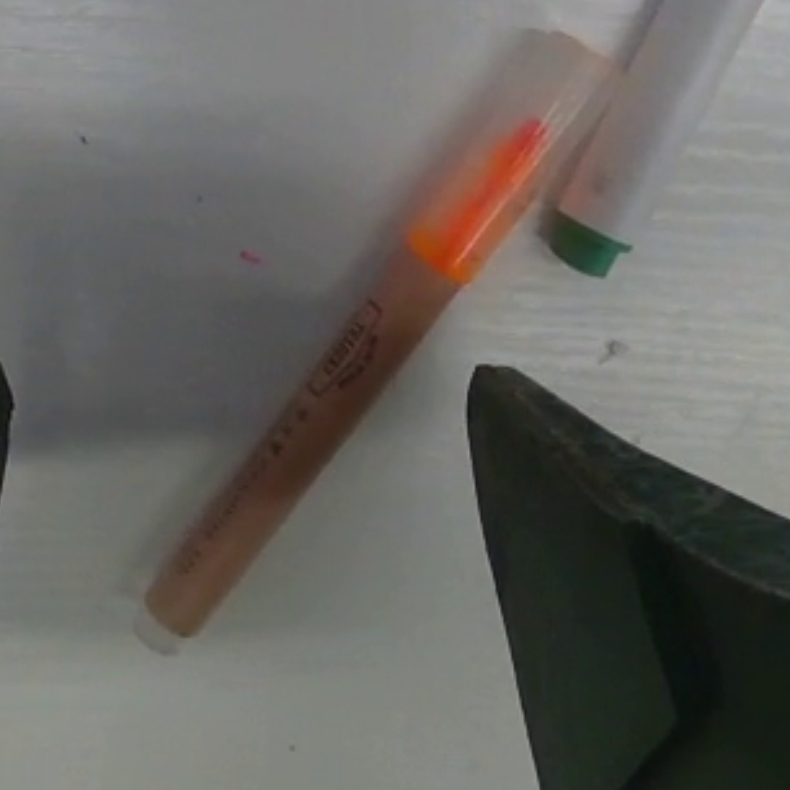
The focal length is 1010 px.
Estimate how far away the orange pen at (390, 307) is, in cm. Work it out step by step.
Physical size ≈ 12.3 cm
Edges: (144, 631), (588, 47)
Apparent size = √((588 - 144)² + (631 - 47)²) = 734 px
Distance from the camera = focal length × physical size / apparent size = 1010 × 12.3 / 734 = 16.9 cm
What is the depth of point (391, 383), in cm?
16.7
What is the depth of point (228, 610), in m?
0.178
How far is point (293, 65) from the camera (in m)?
0.150
